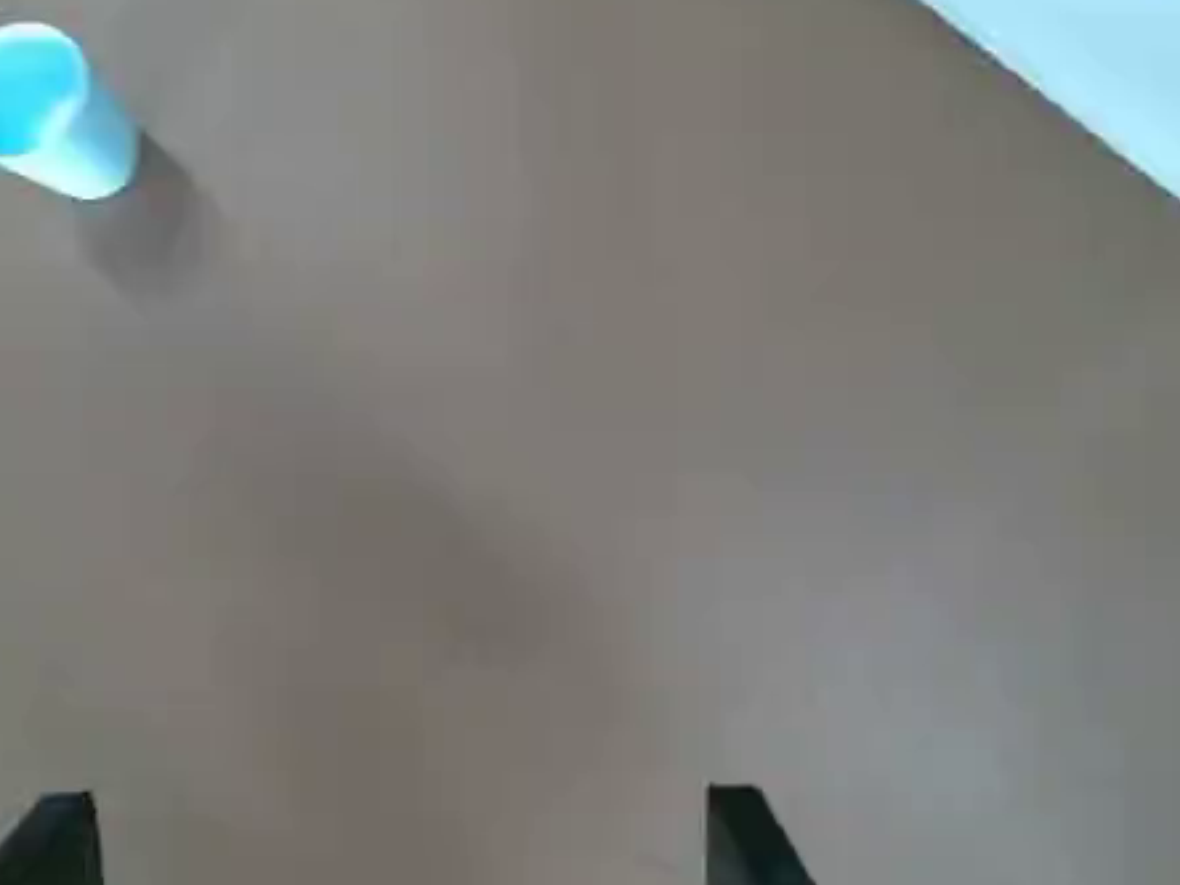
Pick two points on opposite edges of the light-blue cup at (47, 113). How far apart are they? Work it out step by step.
Real span ≈ 7.5 cm
Edge pixels: (17, 175), (80, 49)
Span in pixels = √((80 - 17)² + (175 - 49)²) = 141 px
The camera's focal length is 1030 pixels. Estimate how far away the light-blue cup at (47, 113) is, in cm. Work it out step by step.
Distance = focal length × real span / span in pixels = 1030 × 7.5 / 141 = 54.8 cm
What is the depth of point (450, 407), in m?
0.552
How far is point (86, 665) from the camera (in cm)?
56.2
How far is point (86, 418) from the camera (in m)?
0.588
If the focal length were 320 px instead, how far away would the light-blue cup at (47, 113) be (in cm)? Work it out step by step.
Distance = focal length × real span / span in pixels = 320 × 7.5 / 141 = 17.0 cm
